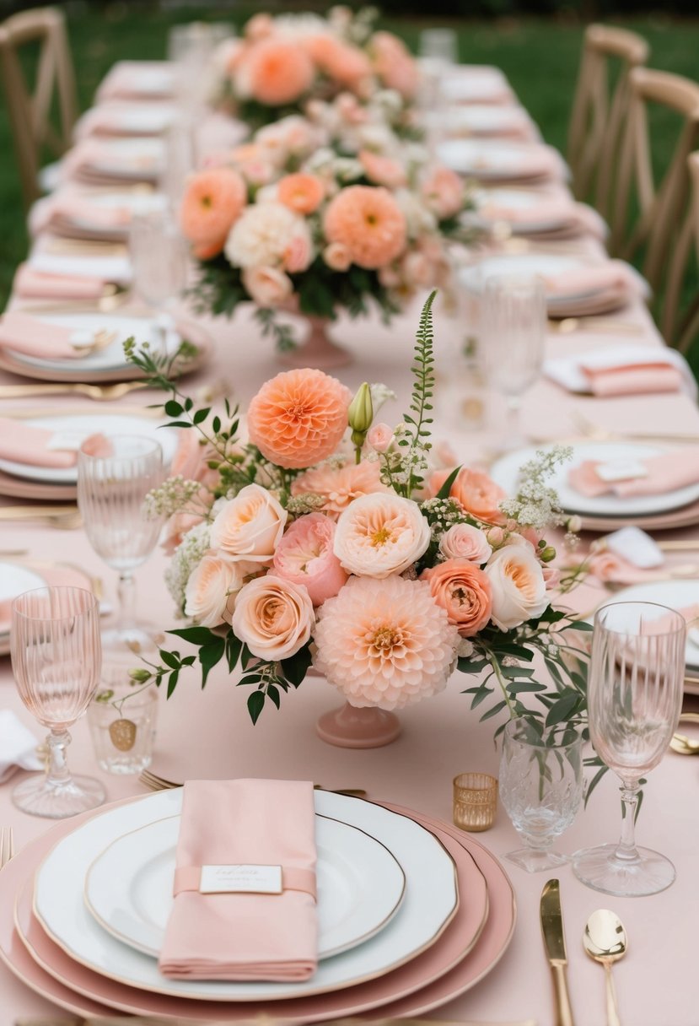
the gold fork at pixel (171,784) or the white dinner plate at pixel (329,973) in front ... white dinner plate
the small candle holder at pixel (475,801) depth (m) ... 1.60
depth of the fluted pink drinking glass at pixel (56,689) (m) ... 1.57
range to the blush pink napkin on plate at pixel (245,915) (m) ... 1.41
